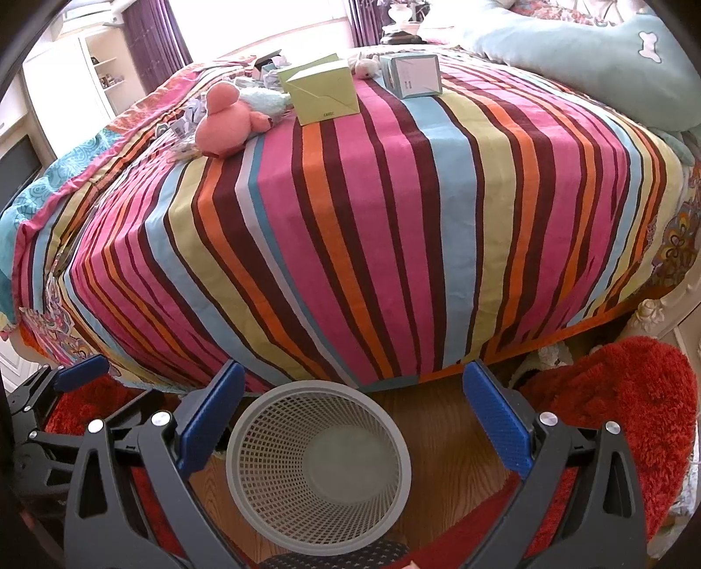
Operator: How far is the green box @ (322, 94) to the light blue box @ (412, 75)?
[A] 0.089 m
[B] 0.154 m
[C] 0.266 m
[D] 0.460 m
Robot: A
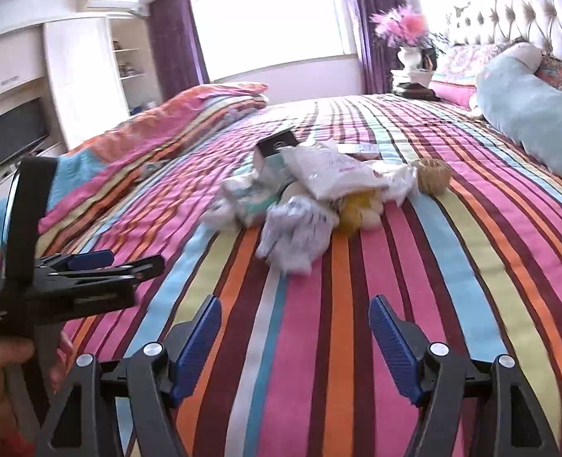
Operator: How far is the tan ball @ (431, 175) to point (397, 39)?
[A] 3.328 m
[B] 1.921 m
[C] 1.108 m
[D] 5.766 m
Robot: B
